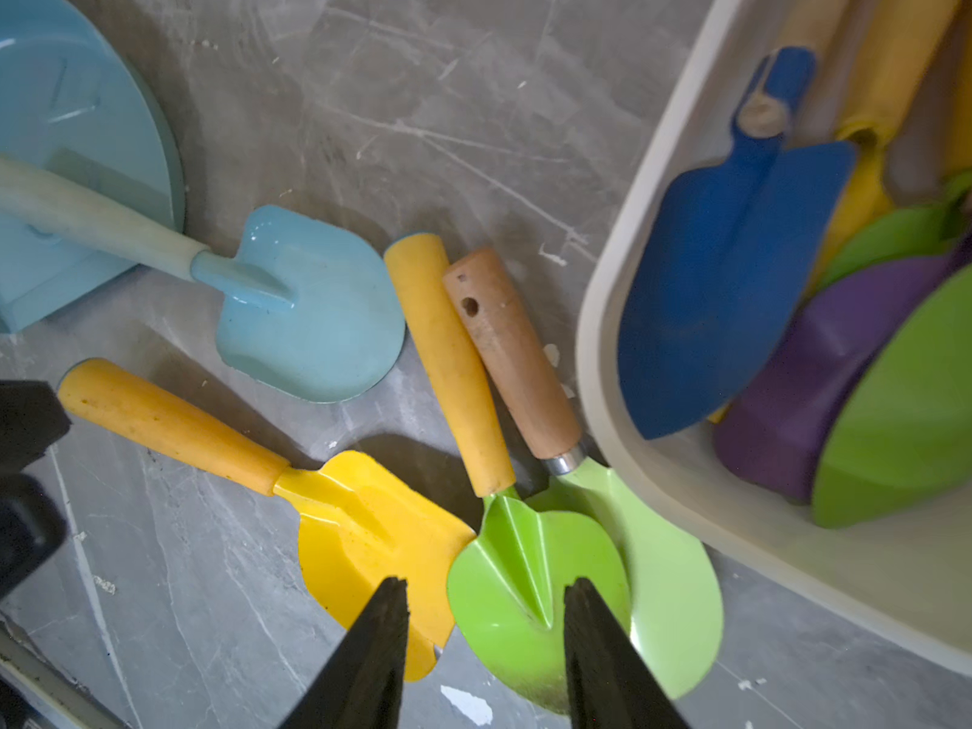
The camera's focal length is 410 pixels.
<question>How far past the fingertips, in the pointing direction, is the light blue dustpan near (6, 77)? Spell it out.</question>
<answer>Eighteen centimetres</answer>
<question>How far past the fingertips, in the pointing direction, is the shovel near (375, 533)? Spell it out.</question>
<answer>Eight centimetres</answer>
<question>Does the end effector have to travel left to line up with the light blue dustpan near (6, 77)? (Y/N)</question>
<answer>Y</answer>
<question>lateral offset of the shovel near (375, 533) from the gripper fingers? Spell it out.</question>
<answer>Five centimetres left</answer>
